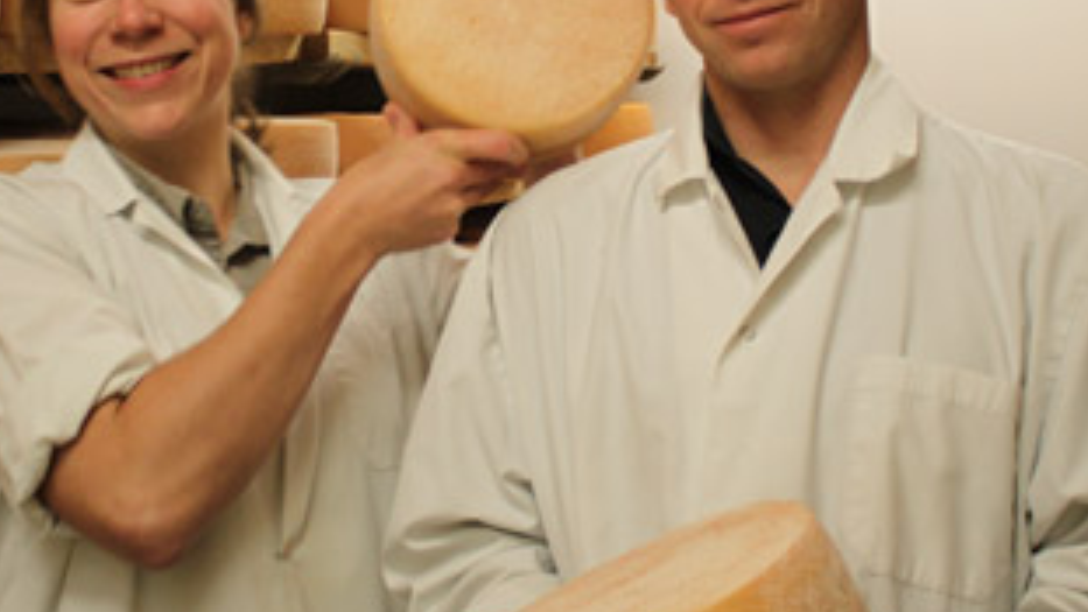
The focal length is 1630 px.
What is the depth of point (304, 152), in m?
2.799
